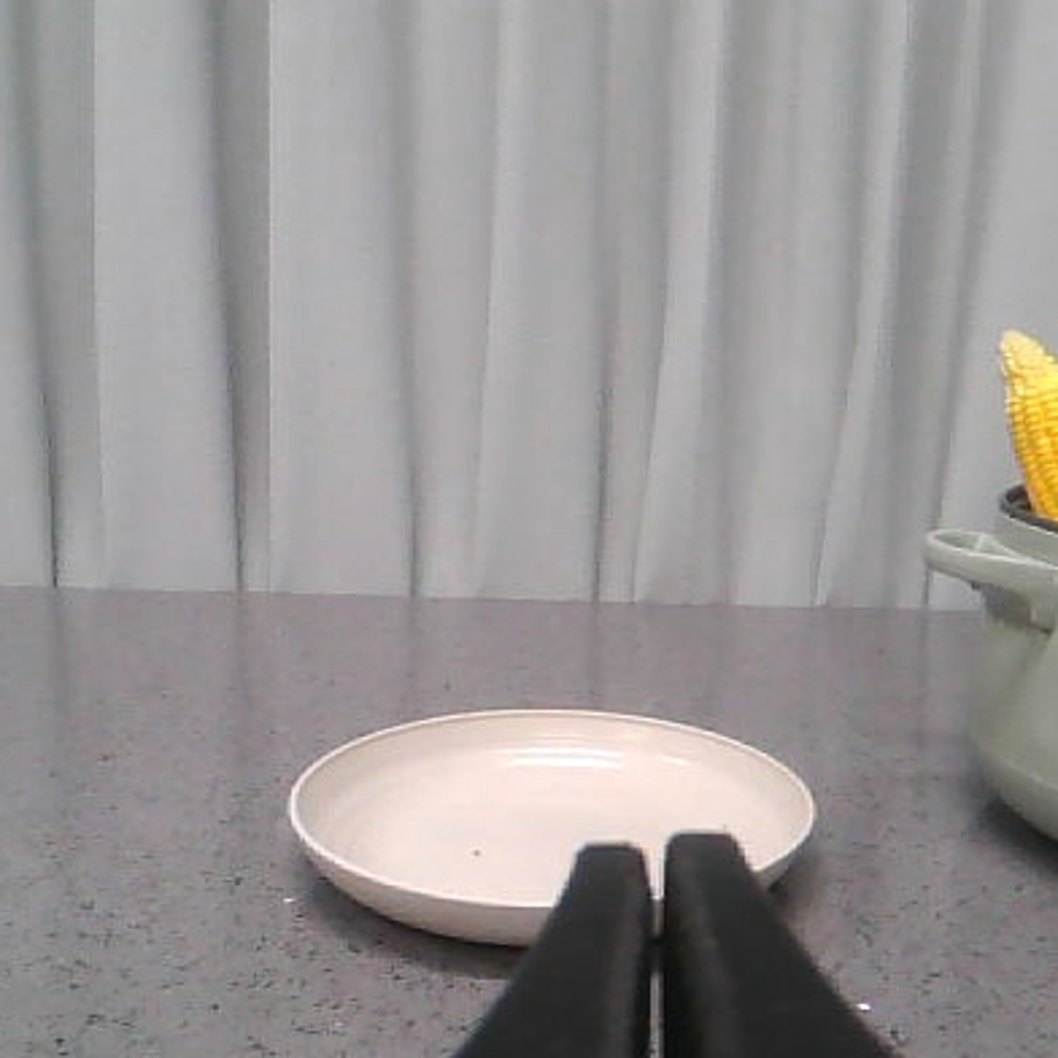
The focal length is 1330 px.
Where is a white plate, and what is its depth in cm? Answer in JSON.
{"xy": [454, 821], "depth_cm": 52.5}
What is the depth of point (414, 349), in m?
0.923
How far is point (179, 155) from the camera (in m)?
0.870
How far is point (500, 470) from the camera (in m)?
0.927
